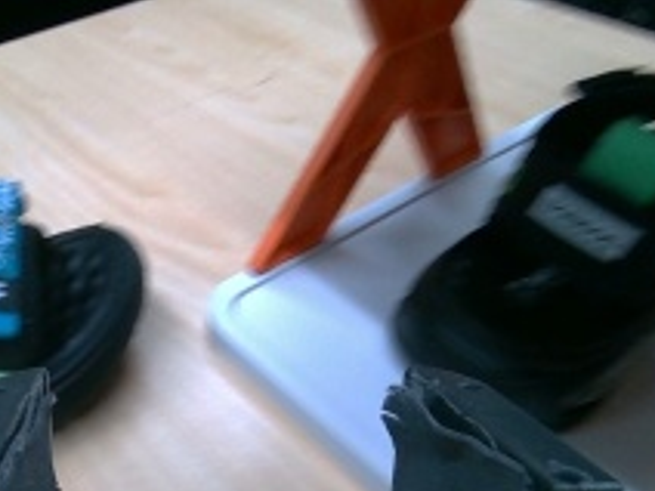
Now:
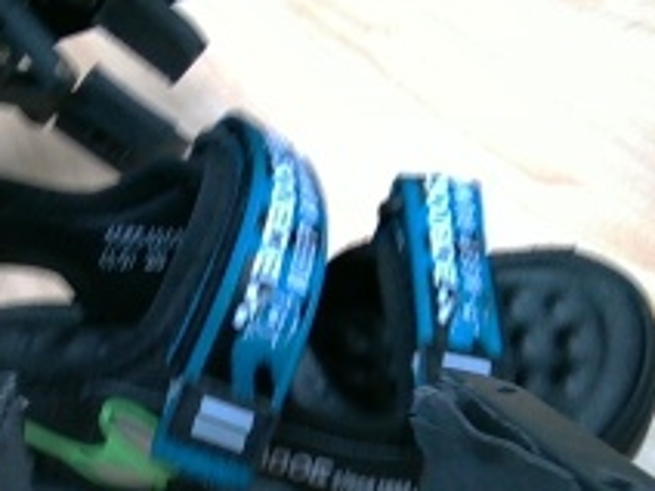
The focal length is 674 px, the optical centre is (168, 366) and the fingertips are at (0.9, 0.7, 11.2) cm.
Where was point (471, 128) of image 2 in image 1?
[102, 161]
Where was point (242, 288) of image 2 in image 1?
out of view
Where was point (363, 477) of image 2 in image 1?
out of view
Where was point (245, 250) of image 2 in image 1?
out of view
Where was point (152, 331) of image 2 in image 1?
out of view
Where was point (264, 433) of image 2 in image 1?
out of view
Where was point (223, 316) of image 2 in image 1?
out of view
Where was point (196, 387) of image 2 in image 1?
out of view
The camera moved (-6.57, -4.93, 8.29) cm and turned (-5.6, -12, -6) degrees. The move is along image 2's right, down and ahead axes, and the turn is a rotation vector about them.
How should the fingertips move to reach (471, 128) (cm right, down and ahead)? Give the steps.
Same point in image 1: (102, 161)
Lens distortion: small
Without the rotation = (102, 161) rotated by (5.6, 12, 6) degrees = (270, 87)
Parallax in x = 270 - 471 = -201 px
Pixels from centre = 270 - 168 = 102 px
Depth = (focal length * move right - pixels from centre * move ahead) / parallax = (674 * (-6.57) - 102 * 8.29) / (-201) = (-4428.18 - 845.58) / (-201) = -5273.76 / (-201) = 26.2 cm
Right of the camera = (x - centre x) * depth / focal length = (471 - 168) * 26.2 / 674 = 11.8 cm
Down from the camera = (y - centre y) * depth / focal length = (128 - 366) * 26.2 / 674 = -9.3 cm
Offset = (right, down, depth) - fingertips = (11.8, -9.3, 26.2) - (0.9, 0.7, 11.2) = (10.9, -10.0, 15.0) cm
Between the fingers? no
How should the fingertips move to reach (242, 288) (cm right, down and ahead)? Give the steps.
Same point in image 1: out of view, so can't triangulate
Depth by eye ≈ 11.9 cm
Right of the camera = (x - centre x) * depth / focal length = (242 - 168) * 11.9 / 674 = 1.3 cm
Down from the camera = (y - centre y) * depth / focal length = (288 - 366) * 11.9 / 674 = -1.4 cm
Offset = (right, down, depth) - fingertips = (1.3, -1.4, 11.9) - (0.9, 0.7, 11.2) = (0.4, -2.1, 0.7) cm
Between the fingers? maybe
